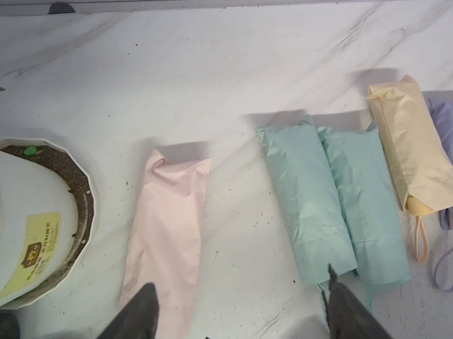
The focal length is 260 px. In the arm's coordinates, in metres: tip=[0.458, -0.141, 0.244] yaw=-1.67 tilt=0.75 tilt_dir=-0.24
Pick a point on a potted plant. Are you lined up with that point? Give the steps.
Potted plant: pixel (36, 220)
Where the gripper would land if it went straight down: (225, 251)
Gap right in the image ≈ -0.161 m
Gap up in the image ≈ 0.031 m
Image right, in the arm's axes = (cos(yaw), sin(yaw)) = (cos(-1.67), sin(-1.67)) = (-0.099, -0.995)
Image up, in the arm's axes = (-sin(yaw), cos(yaw)) = (0.995, -0.099)
Move = gap right × image right + gap up × image up = -0.161 × (-0.099, -0.995) + 0.031 × (0.995, -0.099) = (0.047, 0.157) m
New position = tip + move = (0.458, -0.141) + (0.047, 0.157) = (0.505, 0.016) m
Distance to move = √(0.047² + 0.157²) = 0.164 m
Lined up (within 0.02 m)? 0.164 ≥ 0.02, so no
